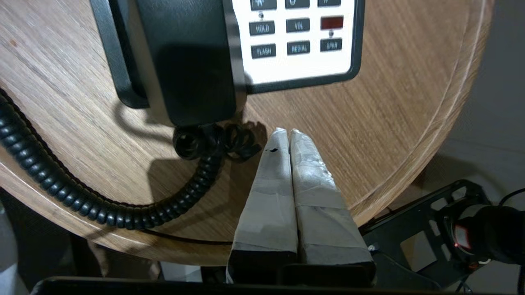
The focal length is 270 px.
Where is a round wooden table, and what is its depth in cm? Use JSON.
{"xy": [389, 103], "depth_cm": 22.1}
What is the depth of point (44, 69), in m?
0.158
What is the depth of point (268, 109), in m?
0.193
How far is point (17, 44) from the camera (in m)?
0.152
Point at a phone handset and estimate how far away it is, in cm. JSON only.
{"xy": [188, 61], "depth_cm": 10.3}
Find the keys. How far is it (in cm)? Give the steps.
Location: (297, 26)
Endpoints: (286, 26), (309, 24)
Span in pixels = sqrt((309 - 286)**2 + (26 - 24)**2) = 23 px
Physical span ~ 1.3 cm
Distance = focal length * physical span / span in pixels = 270 * 1.3 / 23 = 15.3 cm
